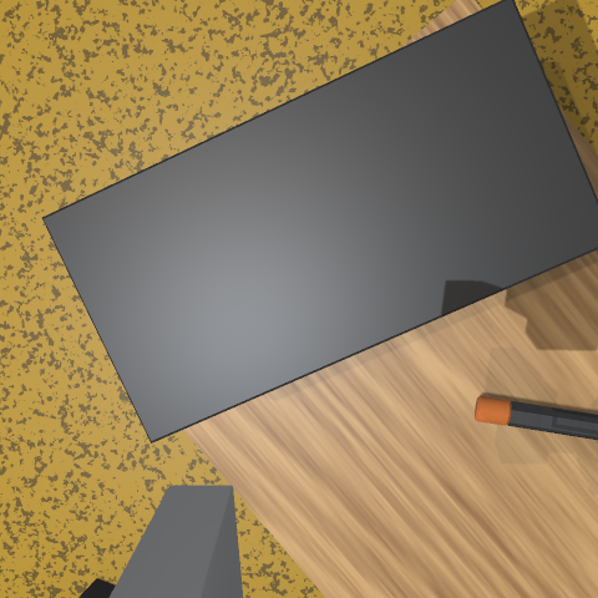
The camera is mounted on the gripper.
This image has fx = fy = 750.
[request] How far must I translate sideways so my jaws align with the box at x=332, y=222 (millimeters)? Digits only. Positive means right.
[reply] -24
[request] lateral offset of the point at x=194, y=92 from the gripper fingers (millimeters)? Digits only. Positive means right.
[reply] -86
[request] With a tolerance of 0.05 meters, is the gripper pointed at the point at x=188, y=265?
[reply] No.
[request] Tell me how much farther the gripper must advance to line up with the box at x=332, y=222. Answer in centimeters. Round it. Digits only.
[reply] 12
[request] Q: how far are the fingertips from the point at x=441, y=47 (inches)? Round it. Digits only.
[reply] 6
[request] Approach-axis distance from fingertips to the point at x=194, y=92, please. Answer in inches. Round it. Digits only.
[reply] 9
